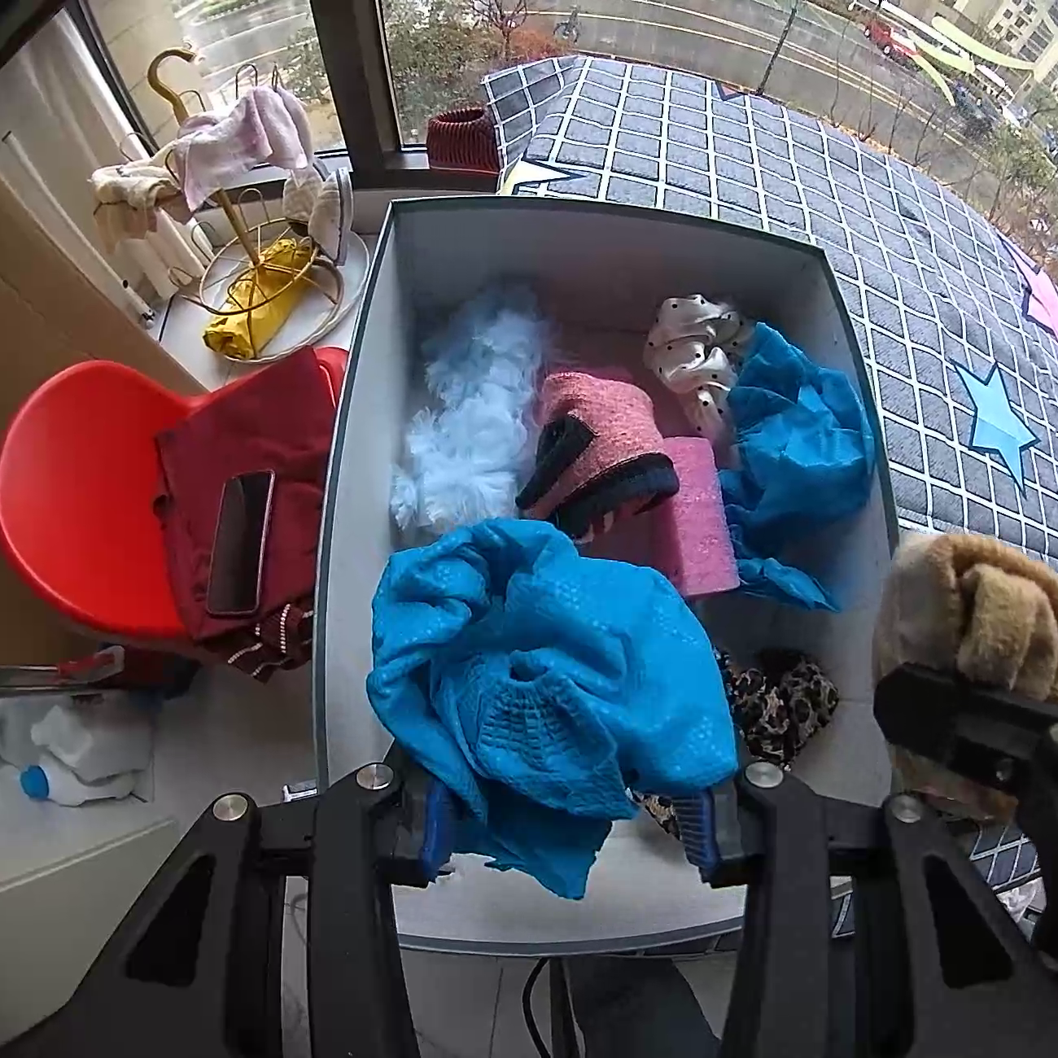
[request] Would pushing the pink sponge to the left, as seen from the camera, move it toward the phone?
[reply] yes
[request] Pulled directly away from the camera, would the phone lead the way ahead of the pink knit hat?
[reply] yes
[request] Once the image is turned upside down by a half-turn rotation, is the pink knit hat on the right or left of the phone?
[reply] left
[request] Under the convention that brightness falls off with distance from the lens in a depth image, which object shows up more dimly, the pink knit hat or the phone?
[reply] the phone
